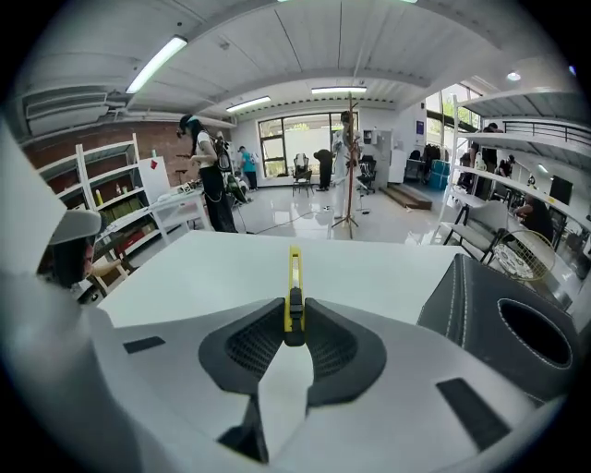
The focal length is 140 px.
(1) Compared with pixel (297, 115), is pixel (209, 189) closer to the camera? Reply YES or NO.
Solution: YES
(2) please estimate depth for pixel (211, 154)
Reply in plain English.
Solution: The camera sees pixel (211, 154) at a depth of 1.13 m.
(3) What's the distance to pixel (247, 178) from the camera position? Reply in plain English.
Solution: Looking through the camera, pixel (247, 178) is about 4.47 m away.
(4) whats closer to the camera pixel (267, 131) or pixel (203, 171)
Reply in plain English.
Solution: Weighing pixel (267, 131) against pixel (203, 171) for camera distance, the nearer is pixel (203, 171).
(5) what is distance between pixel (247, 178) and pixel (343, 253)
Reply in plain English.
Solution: Measured in 3D, the distance from pixel (247, 178) to pixel (343, 253) is 4.94 m.
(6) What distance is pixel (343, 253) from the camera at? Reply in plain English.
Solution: Pixel (343, 253) appears at a camera distance of 0.28 m.
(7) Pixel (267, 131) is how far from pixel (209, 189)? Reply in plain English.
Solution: The direct distance between pixel (209, 189) and pixel (267, 131) works out to 4.27 m.
